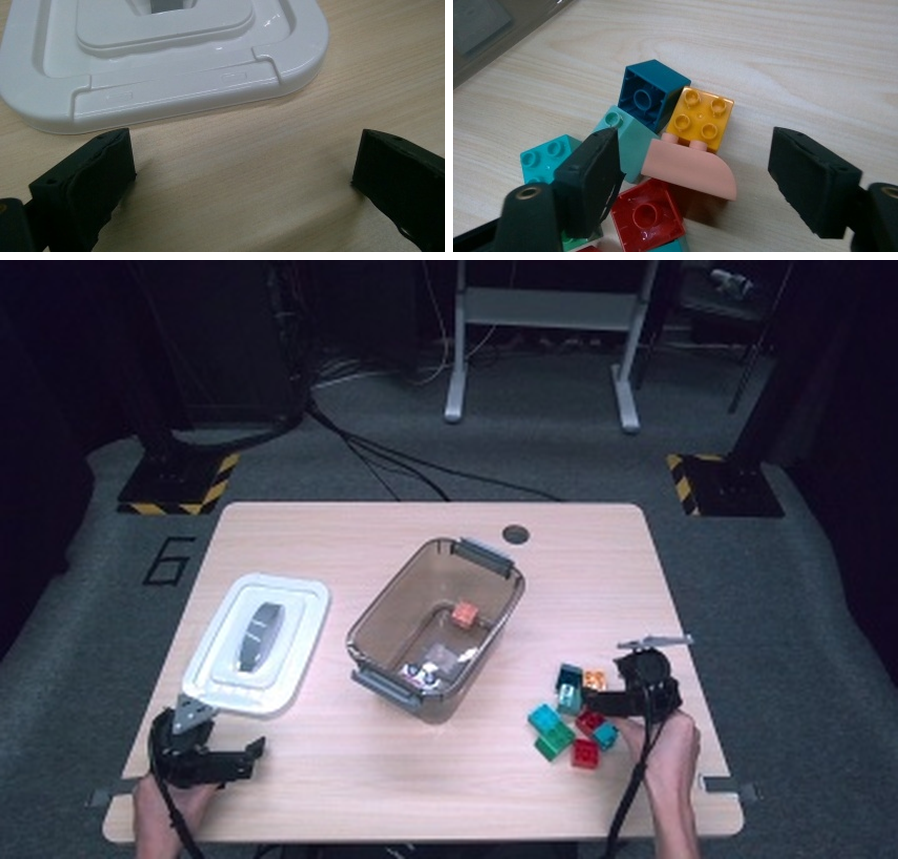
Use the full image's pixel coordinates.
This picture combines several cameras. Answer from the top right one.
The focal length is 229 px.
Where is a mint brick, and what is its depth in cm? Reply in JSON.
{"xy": [628, 142], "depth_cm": 12.7}
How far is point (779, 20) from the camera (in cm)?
16.8
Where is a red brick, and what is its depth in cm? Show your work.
Location: (647, 215)
Edges: (616, 227), (677, 205)
Span in pixels = sqrt((677 - 616)**2 + (227 - 205)**2) = 65 px
Actual span ~ 3.4 cm
Depth = focal length * actual span / span in pixels = 229 * 3.4 / 65 = 12.0 cm
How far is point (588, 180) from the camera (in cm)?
6.5
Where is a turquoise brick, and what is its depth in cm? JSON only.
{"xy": [544, 155], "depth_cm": 13.6}
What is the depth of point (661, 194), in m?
0.123
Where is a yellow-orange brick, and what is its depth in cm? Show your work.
Location: (700, 119)
Edges: (674, 111), (726, 127)
Span in pixels = sqrt((726 - 674)**2 + (127 - 111)**2) = 54 px
Actual span ~ 3.1 cm
Depth = focal length * actual span / span in pixels = 229 * 3.1 / 54 = 13.1 cm
